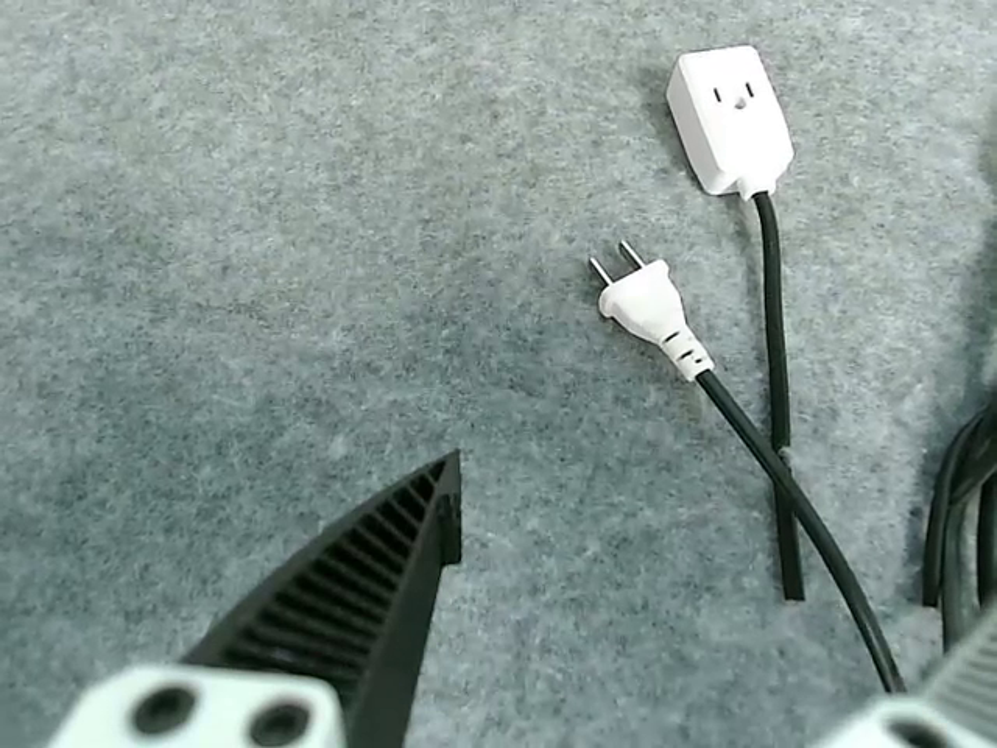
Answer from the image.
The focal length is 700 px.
Question: How much length does the white outlet socket have?
a: 11 centimeters
b: 24 centimeters
c: 5 centimeters
d: 52 centimeters
Answer: c: 5 centimeters

Question: Camera distance of the white two-prong plug?
a: 13 centimeters
b: 22 centimeters
Answer: b: 22 centimeters

Question: distance camera the white outlet socket
a: 92 centimeters
b: 182 centimeters
c: 24 centimeters
d: 47 centimeters
Answer: c: 24 centimeters

